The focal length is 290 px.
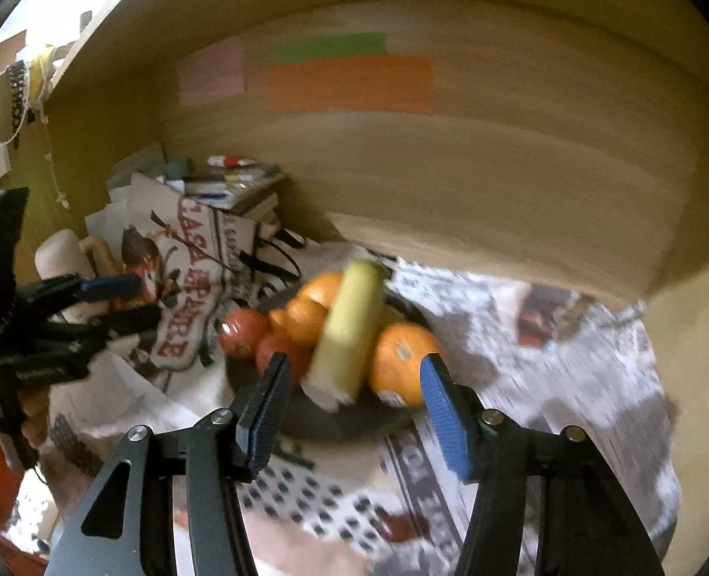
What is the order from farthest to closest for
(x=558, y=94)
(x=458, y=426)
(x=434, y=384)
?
1. (x=558, y=94)
2. (x=434, y=384)
3. (x=458, y=426)

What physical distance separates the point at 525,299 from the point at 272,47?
432mm

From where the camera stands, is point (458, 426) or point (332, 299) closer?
point (458, 426)

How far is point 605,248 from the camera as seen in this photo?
241mm

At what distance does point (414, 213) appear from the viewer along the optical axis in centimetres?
33.0

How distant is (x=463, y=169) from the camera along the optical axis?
0.28 metres

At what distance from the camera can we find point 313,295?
0.26 meters

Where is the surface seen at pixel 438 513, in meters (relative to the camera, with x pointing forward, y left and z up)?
(0.160, -0.061, -0.162)

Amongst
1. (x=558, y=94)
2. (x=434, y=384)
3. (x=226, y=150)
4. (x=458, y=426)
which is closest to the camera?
(x=458, y=426)

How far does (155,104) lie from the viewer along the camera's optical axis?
1.171 ft

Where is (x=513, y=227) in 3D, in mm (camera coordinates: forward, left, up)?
(287, -175, 66)

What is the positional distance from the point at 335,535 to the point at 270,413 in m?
0.14

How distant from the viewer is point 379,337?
21.8 cm

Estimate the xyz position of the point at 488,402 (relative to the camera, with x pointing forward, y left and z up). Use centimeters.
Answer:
(22.5, -11.8, -10.0)

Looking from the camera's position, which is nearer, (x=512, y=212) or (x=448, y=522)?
(x=448, y=522)

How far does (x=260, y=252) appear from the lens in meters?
0.33

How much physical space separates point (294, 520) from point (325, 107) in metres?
0.39

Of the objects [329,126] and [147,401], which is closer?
[147,401]

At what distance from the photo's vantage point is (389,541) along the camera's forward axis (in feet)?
0.47

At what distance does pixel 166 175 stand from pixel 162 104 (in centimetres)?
13.5

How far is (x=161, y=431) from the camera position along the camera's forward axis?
20.5cm

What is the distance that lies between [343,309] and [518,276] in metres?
0.23

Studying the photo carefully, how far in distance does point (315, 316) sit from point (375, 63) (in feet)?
0.84
